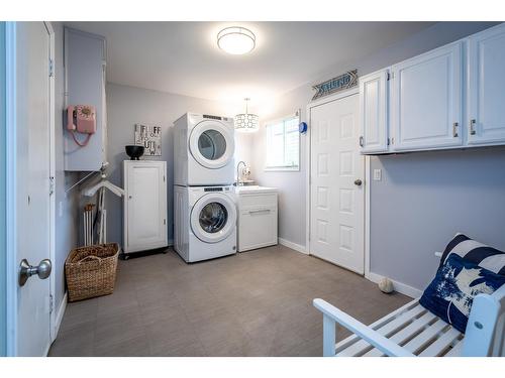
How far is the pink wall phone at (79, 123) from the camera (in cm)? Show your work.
Opposite edges: (81, 105), (81, 147)
Physical size parallel to the image plane ≈ 36.1 cm
Size in the image = 147 - 105 = 42 px
Focal length ≈ 240 px
Depth = focal length × physical size / size in the image = 240 × 36.1 / 42 = 206.3 cm
